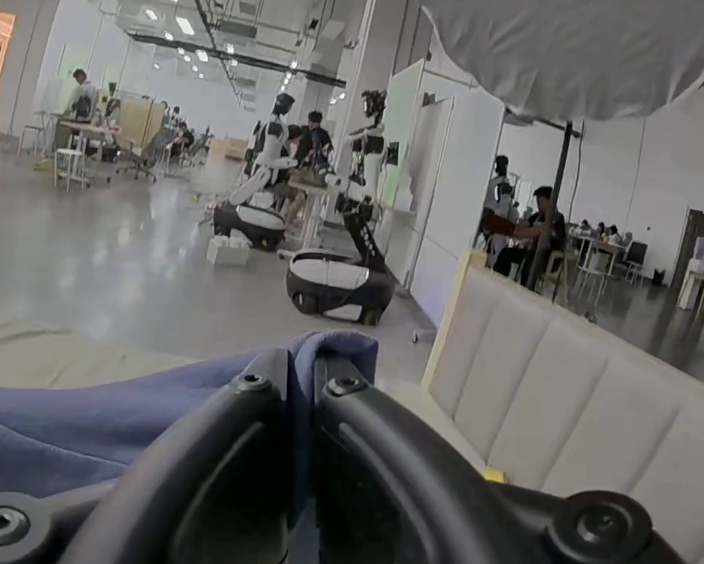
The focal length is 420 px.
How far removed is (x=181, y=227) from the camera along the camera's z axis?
4.004 m

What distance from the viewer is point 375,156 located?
2.486 meters

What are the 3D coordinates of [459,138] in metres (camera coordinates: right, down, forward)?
(0.842, -1.054, 2.988)

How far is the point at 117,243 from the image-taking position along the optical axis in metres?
3.012

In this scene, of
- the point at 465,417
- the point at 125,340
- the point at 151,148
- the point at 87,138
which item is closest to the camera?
the point at 465,417

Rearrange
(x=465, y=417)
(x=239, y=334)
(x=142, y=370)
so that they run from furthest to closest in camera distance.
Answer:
(x=239, y=334) → (x=465, y=417) → (x=142, y=370)

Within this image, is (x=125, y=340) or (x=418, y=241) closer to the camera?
(x=125, y=340)

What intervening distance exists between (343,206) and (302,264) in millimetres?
471

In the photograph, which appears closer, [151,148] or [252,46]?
[151,148]

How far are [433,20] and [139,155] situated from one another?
5.876m

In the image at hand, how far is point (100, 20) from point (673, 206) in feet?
36.157

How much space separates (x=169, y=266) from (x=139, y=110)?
164.92 inches

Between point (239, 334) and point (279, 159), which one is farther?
point (279, 159)

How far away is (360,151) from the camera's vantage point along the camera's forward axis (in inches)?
102.40

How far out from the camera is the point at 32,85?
4667 mm

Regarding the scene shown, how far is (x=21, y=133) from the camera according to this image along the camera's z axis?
4.811 metres

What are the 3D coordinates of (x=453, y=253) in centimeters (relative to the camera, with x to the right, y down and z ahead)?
(69.9, -17.8, 283.0)

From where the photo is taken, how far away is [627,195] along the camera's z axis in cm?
709.5

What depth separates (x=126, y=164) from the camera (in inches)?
227.55

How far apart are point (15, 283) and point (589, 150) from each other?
31.211 ft

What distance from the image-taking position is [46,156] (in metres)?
5.037

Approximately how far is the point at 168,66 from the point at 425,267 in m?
5.721

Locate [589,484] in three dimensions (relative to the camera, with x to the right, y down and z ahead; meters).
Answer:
(0.373, 0.340, 0.560)
